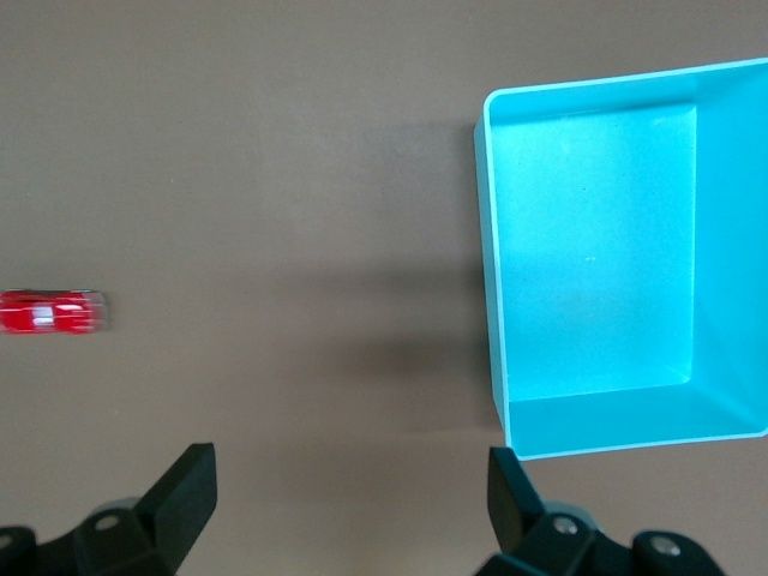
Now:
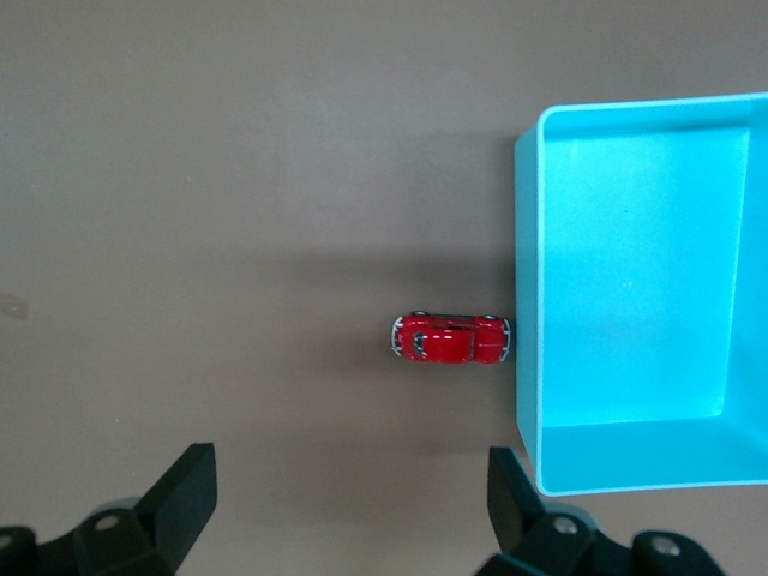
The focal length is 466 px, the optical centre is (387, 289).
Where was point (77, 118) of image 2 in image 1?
[65, 129]
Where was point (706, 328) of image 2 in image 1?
[669, 297]
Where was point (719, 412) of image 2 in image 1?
[688, 378]
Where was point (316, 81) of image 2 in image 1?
[284, 82]
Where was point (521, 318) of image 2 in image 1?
[488, 298]
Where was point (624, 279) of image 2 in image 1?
[587, 254]
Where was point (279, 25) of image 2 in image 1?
[247, 33]
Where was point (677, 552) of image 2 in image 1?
on the gripper
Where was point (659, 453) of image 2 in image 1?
[627, 417]
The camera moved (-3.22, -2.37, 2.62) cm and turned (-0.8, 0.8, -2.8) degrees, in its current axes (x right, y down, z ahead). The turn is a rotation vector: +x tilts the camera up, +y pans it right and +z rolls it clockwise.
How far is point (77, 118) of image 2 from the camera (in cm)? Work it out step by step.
In image 1: (65, 129)
Lens distortion: small
Without the rotation = (65, 129) rotated by (0.8, -0.8, 2.8) degrees = (62, 104)
Disparity in x = 62 − 77 = -15 px
Pixels from centre = 62 − 387 = -325 px
Depth = (focal length × move right − pixels from centre × move ahead) ÷ disparity = (466 × (-3.22) − (-325) × 2.62) ÷ (-15) = (-1500.52 − (-851.5)) ÷ (-15) = -649.02 ÷ (-15) = 43.3 cm
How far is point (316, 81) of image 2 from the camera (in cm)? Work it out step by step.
In image 1: (284, 82)
Lens distortion: small
Without the rotation = (284, 82) rotated by (0.8, -0.8, 2.8) degrees = (287, 69)
Disparity in x = 287 − 316 = -29 px
Pixels from centre = 287 − 387 = -100 px
Depth = (focal length × move right − pixels from centre × move ahead) ÷ disparity = (466 × (-3.22) − (-100) × 2.62) ÷ (-29) = (-1500.52 − (-262)) ÷ (-29) = -1238.52 ÷ (-29) = 42.7 cm
